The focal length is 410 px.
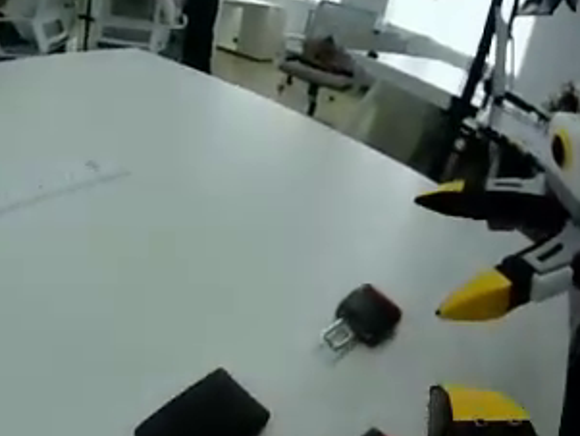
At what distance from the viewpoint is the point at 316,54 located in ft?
9.882

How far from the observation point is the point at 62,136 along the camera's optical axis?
502mm

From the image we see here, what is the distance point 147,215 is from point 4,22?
8.251ft

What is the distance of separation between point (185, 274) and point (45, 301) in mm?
125

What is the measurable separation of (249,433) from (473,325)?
285 mm

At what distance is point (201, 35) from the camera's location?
124.94 inches

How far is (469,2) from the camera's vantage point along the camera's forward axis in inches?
151.00

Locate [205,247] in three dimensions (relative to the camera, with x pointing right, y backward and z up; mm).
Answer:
(-81, -389, -29)

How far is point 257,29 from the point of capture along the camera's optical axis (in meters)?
4.353

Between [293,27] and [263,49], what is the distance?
23.60 inches

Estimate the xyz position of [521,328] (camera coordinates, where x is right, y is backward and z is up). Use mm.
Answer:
(278, -414, -129)

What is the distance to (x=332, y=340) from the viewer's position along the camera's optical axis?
33.3cm

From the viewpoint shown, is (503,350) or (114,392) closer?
(114,392)

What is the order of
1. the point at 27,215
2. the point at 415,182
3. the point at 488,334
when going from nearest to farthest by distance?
the point at 27,215
the point at 488,334
the point at 415,182

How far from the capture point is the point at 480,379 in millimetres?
334

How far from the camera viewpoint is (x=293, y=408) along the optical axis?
267mm

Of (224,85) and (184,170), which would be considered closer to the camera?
(184,170)

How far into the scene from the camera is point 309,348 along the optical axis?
0.319 metres

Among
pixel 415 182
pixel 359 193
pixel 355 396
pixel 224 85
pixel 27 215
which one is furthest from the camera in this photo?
pixel 224 85

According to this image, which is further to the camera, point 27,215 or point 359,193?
point 359,193

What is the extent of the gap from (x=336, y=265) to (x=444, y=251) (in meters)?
0.180

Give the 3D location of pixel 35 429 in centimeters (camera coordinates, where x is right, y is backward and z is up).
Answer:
(-14.4, -18.8, -13.3)

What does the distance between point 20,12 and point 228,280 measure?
2.540 meters
